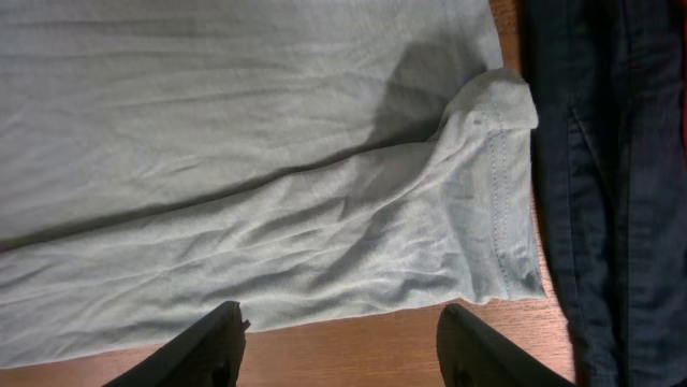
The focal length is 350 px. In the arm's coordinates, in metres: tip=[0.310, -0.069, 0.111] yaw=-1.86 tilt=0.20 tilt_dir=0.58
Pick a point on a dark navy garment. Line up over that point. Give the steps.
Dark navy garment: at (607, 43)
Going straight down, the gripper lands at: (369, 201)
Offset right in the image ~ 0.104 m
Offset up in the image ~ 0.079 m
Image right, in the arm's axes = (cos(yaw), sin(yaw)) = (cos(-1.86), sin(-1.86)) = (-0.285, -0.958)
Image up, in the arm's axes = (-sin(yaw), cos(yaw)) = (0.958, -0.285)
Move = offset right * image right + offset up * image up = 0.104 * (-0.285, -0.958) + 0.079 * (0.958, -0.285) = (0.046, -0.122) m
Target = tip + move = (0.310, -0.069) + (0.046, -0.122) = (0.356, -0.191) m
Distance to move = sqrt(0.046**2 + (-0.122)**2) = 0.130 m
Lined up already (within 0.02 m)? 0.130 >= 0.02, so no
